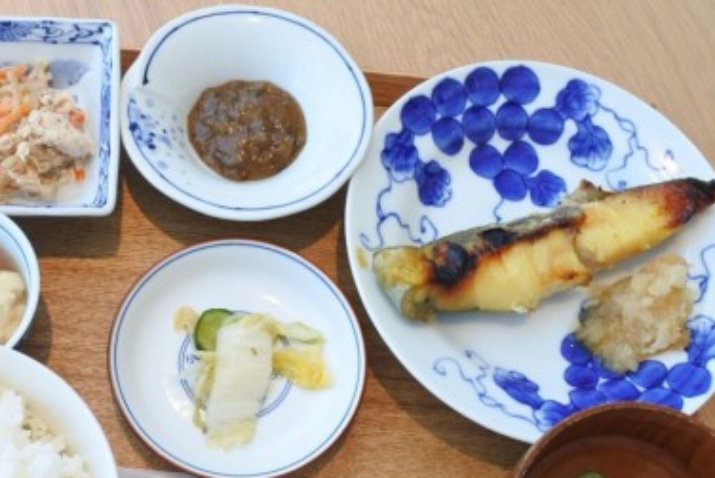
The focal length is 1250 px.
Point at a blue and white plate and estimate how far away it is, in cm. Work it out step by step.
Position in the image: (518, 176)
Endpoints: (396, 103), (704, 400)
Size in the image = √((704 − 396)² + (400 − 103)²) = 428 px
Physical size ≈ 18.8 cm
Depth = focal length × physical size / size in the image = 1250 × 18.8 / 428 = 54.9 cm
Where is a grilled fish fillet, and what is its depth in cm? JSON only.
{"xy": [537, 250], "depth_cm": 53.0}
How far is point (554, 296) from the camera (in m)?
0.551
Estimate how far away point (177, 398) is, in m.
0.512
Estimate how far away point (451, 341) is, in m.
0.532
